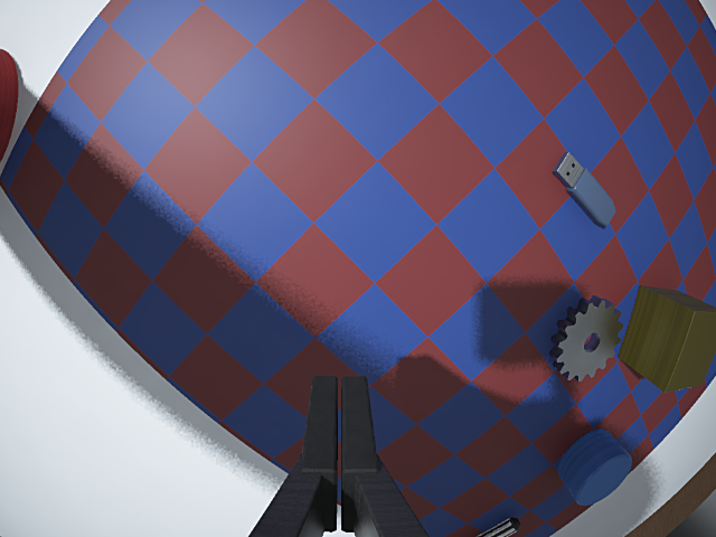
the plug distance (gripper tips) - 0.143 m.
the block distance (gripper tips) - 0.174 m.
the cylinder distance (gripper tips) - 0.186 m.
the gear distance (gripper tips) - 0.133 m.
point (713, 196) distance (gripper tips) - 0.271 m.
